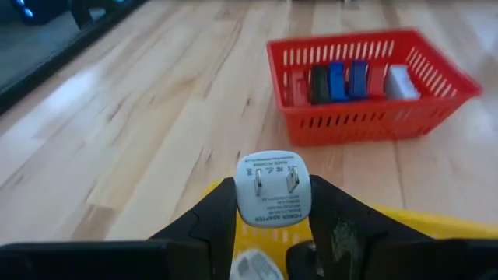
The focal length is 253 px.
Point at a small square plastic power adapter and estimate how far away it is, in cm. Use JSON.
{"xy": [273, 189], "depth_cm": 9.8}
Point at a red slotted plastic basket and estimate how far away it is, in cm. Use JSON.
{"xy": [366, 124], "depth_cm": 20.7}
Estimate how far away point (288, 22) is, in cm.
42.0
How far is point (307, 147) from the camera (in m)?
0.23
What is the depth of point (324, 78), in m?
0.24
